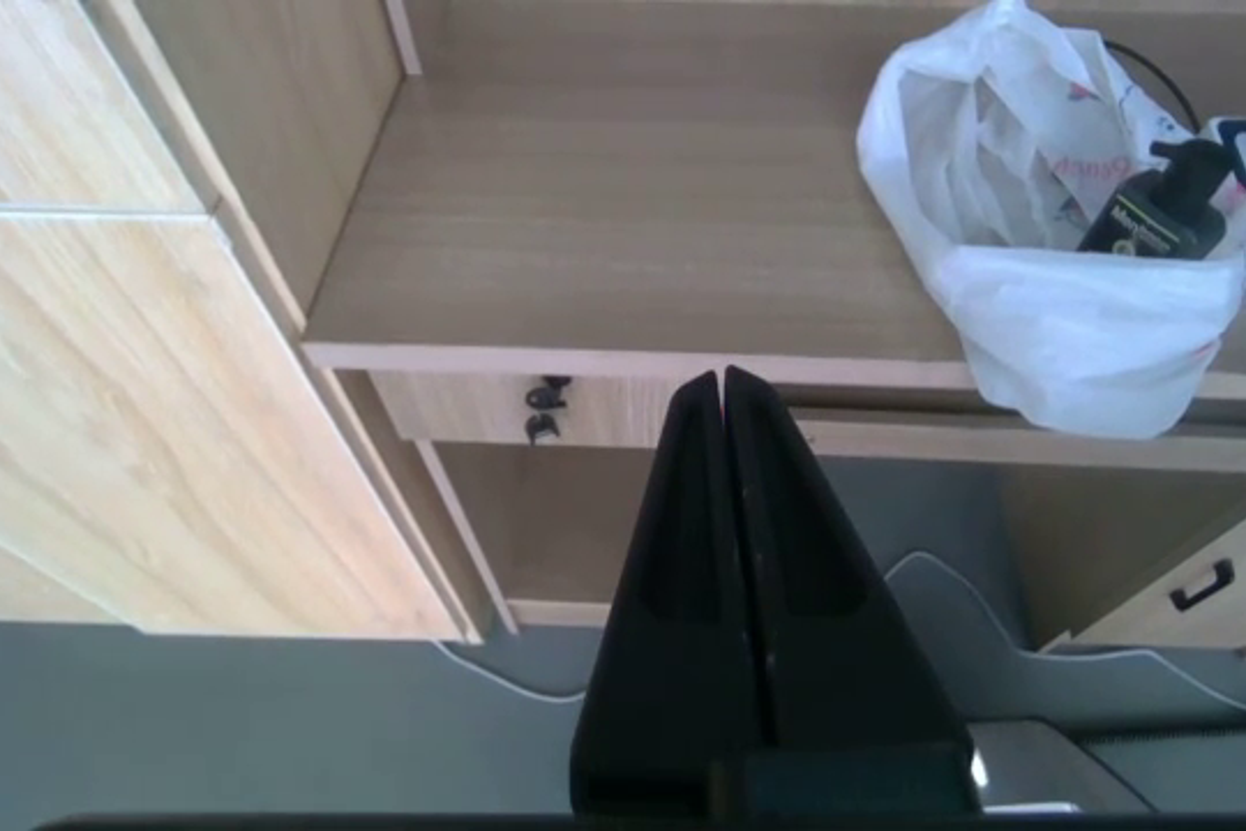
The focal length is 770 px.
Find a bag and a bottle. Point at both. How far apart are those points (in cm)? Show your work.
Bag: pixel (1011, 125), depth ~ 66.1 cm
Bottle: pixel (1161, 222), depth ~ 48.8 cm
Offset in the image plane ~ 13.1 cm
Depth offset = 66.1 - 48.8 = 17.3 cm
Straight-line distance = sqrt(offset in the image plane**2 + depth offset**2) = sqrt(13.1**2 + 17.3**2) = 21.7 cm
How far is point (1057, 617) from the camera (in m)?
1.093
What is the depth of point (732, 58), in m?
0.764
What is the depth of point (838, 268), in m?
0.597
